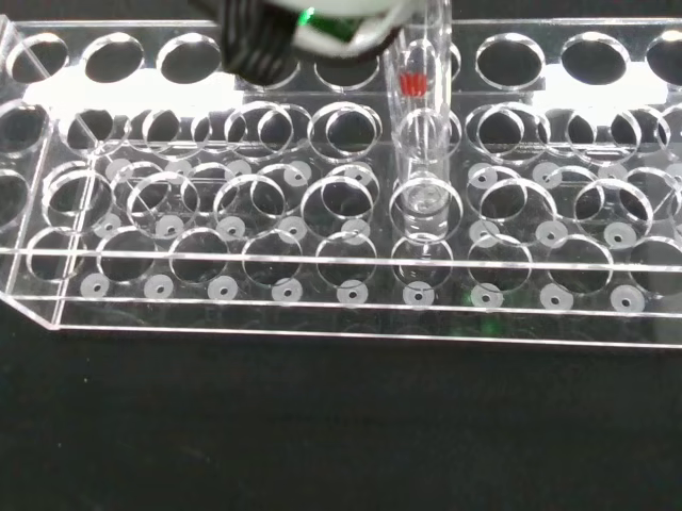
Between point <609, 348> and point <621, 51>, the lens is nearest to point <621, 51>.
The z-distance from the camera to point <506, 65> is 200 millimetres.
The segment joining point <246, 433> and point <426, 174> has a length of 108 millimetres.
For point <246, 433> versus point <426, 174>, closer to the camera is point <426, 174>.
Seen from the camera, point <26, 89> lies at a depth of 200 millimetres.
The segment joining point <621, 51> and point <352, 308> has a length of 119 millimetres.
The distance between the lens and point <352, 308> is 234 millimetres.
